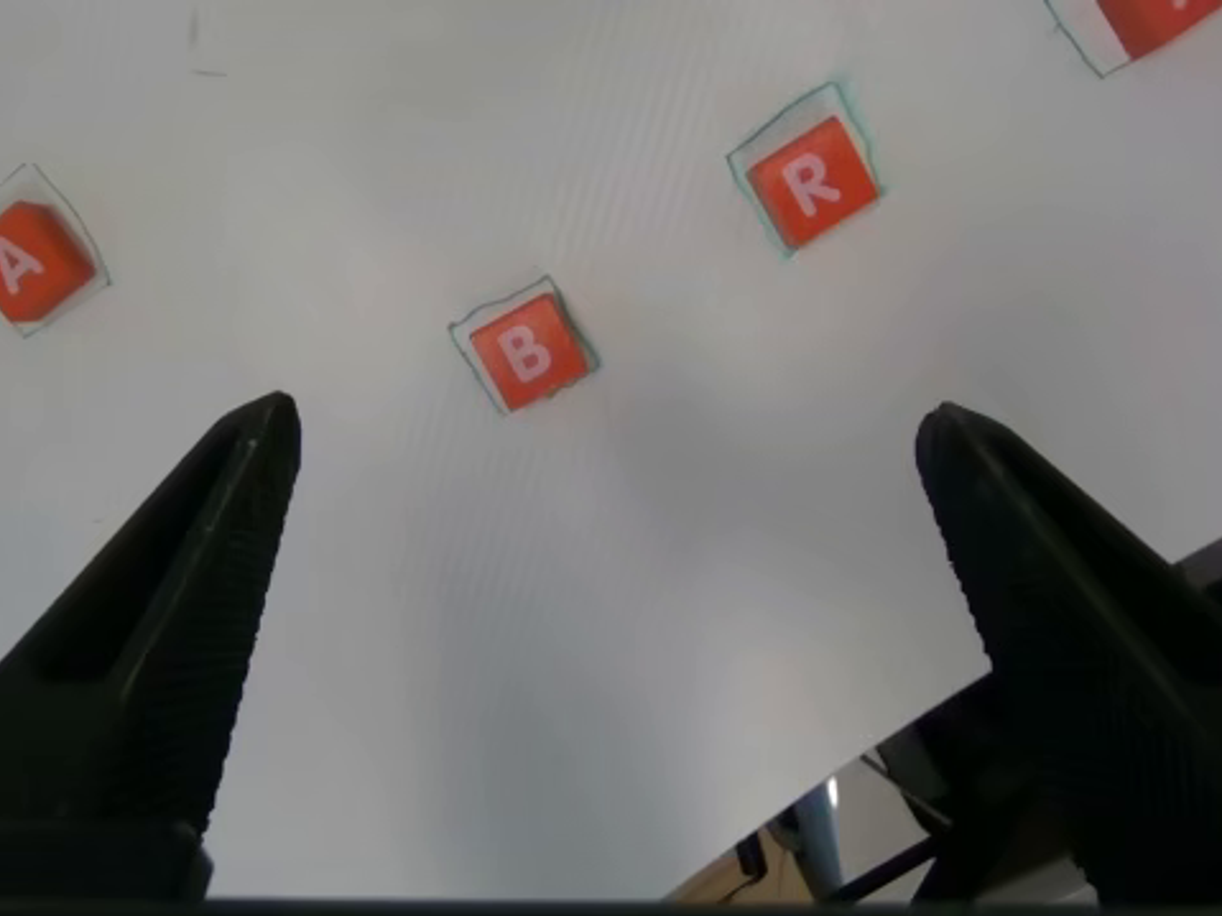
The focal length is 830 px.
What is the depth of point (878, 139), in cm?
26.8
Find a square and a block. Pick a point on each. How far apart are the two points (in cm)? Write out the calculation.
Square: at (516, 335), depth ~ 27.1 cm
Block: at (24, 256), depth ~ 27.6 cm
Gap across the image ~ 16.9 cm
Depth gap = 27.6 - 27.1 = 0.5 cm
Straight-line distance = sqrt(gap across the image**2 + depth gap**2) = sqrt(16.9**2 + 0.5**2) = 16.9 cm
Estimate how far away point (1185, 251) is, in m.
0.268
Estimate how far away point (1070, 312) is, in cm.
27.4
